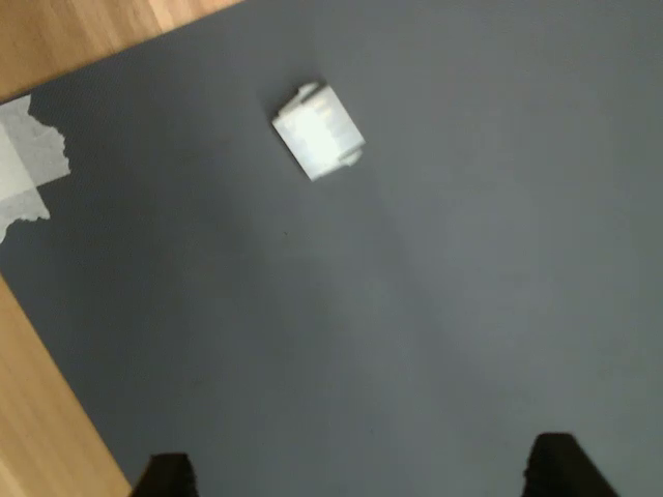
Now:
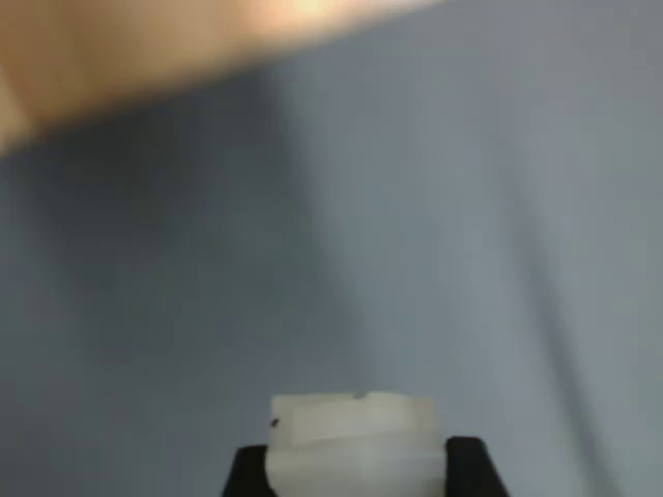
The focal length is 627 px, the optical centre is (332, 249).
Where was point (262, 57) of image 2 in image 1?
out of view
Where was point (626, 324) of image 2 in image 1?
[595, 182]
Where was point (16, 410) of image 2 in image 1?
[163, 244]
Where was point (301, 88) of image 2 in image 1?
out of view
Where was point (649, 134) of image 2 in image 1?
[601, 35]
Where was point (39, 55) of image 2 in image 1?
out of view
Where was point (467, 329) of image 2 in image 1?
[483, 185]
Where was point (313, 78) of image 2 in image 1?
out of view
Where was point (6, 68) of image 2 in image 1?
out of view
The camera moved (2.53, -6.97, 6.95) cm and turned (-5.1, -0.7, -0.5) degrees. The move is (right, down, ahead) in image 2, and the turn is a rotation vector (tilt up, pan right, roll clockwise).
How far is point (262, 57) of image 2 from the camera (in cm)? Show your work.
Same point in image 1: out of view, so can't triangulate
Estimated depth ≈ 13.8 cm
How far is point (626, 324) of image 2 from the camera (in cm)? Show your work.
Same point in image 1: (595, 182)
Lens distortion: small
Corrected for the turn = (595, 182) rotated by (5.1, 0.7, 0.5) degrees = (609, 127)
Parallax in y = 127 − 324 = -197 px
Pixels from centre = 127 − 249 = -122 px
Depth = (focal length × move down − pixels from centre × move ahead) ÷ parallax = (627 × (-6.97) − (-122) × 6.95) ÷ (-197) = (-4370.19 − (-847.9)) ÷ (-197) = -3522.29 ÷ (-197) = 17.9 cm
